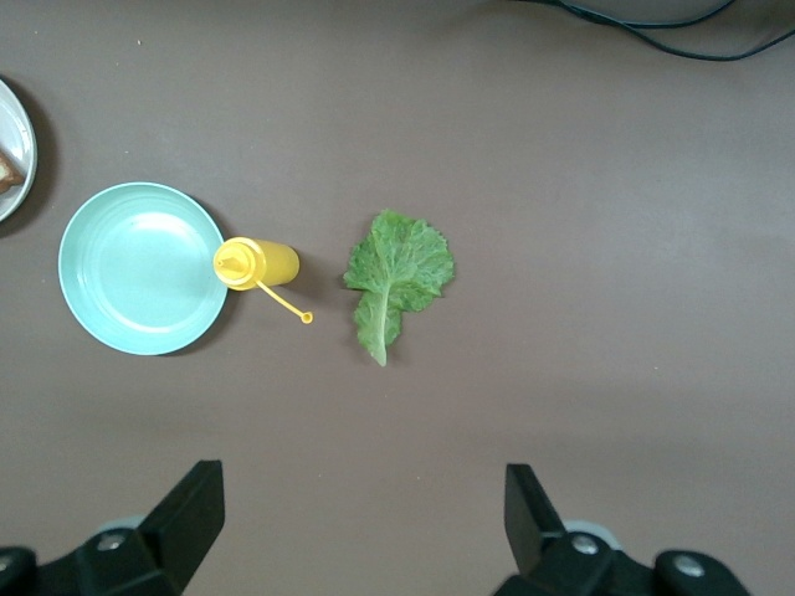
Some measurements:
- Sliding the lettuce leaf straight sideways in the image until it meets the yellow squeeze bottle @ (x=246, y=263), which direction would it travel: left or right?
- Left
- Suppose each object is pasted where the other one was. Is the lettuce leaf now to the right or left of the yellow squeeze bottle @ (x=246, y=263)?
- Left
